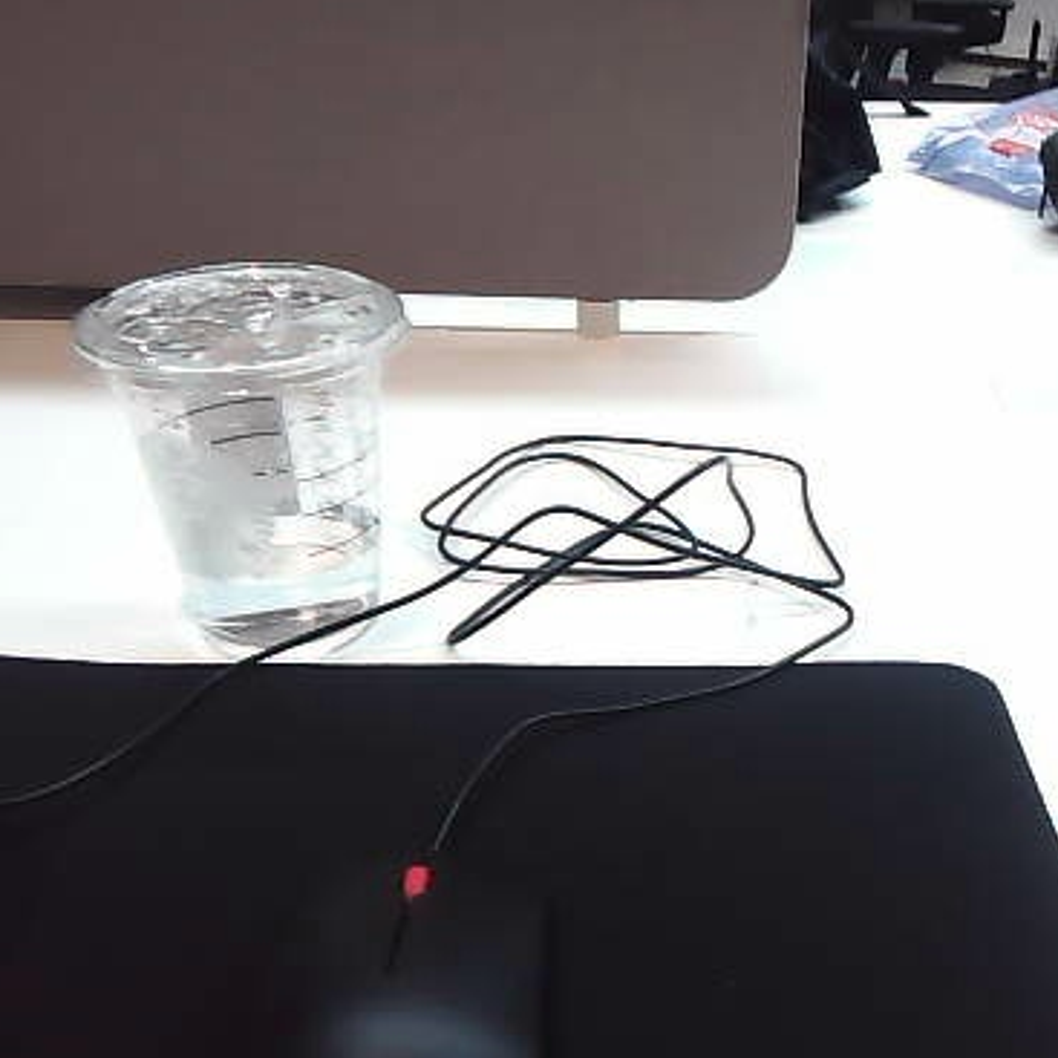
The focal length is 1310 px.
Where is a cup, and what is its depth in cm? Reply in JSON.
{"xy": [243, 367], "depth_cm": 35.6}
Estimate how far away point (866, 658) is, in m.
0.423
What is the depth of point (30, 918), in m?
0.313
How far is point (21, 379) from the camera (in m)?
0.634
